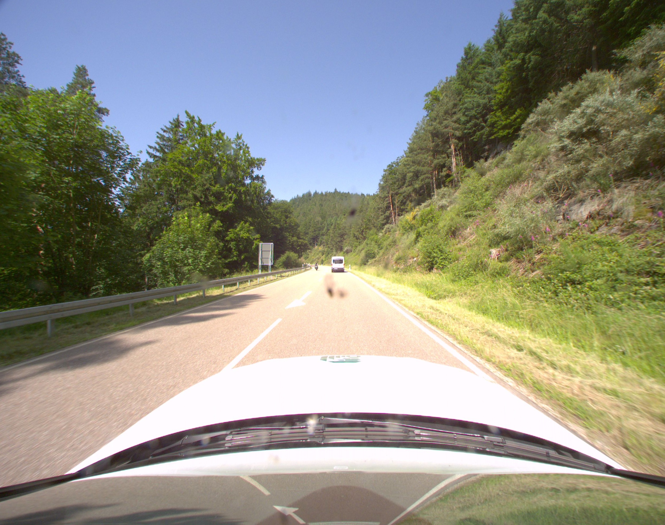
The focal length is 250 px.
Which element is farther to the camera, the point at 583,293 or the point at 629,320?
the point at 583,293

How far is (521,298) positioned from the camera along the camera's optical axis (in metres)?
6.72

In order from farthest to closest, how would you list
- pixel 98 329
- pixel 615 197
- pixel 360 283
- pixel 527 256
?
pixel 360 283
pixel 527 256
pixel 615 197
pixel 98 329

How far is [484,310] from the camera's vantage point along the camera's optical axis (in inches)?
294

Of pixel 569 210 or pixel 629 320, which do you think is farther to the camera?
pixel 569 210

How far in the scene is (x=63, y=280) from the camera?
42.1 ft

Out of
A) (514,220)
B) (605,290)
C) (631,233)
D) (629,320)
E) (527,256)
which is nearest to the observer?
(629,320)

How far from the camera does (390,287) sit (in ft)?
47.6

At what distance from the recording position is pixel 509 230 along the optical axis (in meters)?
10.6

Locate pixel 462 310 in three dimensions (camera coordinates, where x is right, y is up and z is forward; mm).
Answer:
(3857, -1509, 7647)

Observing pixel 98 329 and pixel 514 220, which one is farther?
pixel 514 220

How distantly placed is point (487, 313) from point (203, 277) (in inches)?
617

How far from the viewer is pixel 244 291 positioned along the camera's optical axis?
14.0m

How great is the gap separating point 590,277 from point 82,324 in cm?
1363

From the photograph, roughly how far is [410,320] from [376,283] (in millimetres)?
10359

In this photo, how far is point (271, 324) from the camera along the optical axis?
624cm

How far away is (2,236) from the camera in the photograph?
6.00 meters

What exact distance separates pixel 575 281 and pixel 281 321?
27.9ft

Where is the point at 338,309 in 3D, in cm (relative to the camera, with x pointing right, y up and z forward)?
(3, -156, 806)

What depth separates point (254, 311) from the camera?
26.6 feet

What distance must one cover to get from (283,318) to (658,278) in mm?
9340

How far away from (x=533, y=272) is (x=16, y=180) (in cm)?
1593

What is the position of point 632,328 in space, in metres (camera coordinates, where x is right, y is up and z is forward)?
(5.49, -1.24, 4.63)
